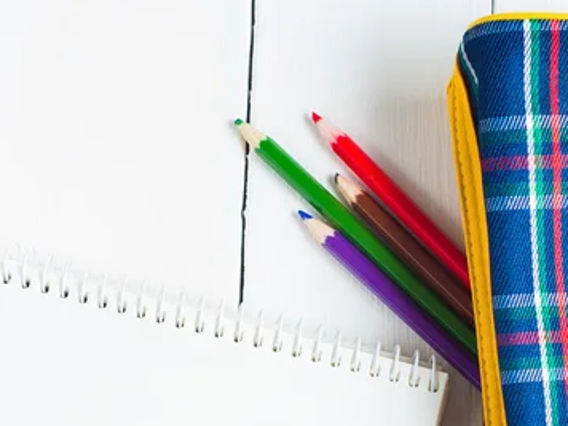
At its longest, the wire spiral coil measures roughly 147 mm.
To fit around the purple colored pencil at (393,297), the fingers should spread 7 mm.
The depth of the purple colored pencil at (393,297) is 548 mm.
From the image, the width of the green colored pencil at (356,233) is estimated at 7 mm.
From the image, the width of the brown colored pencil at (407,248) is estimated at 8 mm.
